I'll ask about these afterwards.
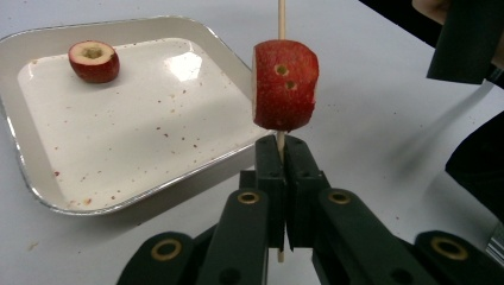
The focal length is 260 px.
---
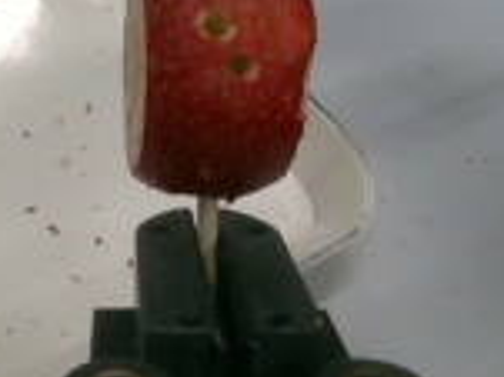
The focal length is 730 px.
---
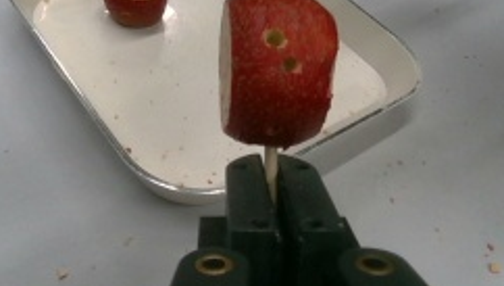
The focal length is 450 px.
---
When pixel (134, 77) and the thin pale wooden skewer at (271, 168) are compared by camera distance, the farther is pixel (134, 77).
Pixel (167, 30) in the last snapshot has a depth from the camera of 22 centimeters.
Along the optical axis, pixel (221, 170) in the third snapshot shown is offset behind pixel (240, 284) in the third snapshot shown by 11 centimeters.
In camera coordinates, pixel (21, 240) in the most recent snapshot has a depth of 14 centimeters.
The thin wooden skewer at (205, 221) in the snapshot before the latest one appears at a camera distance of 9 centimeters.
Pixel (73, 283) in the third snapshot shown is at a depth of 13 centimeters.
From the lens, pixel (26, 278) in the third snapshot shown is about 13 centimeters away.
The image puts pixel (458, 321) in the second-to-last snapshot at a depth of 20 centimeters.
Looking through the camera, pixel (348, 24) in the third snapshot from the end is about 36 centimeters away.
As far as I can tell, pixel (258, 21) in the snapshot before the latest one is 8 centimeters from the camera.
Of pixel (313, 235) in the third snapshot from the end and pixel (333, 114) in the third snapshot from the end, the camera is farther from pixel (333, 114) in the third snapshot from the end.
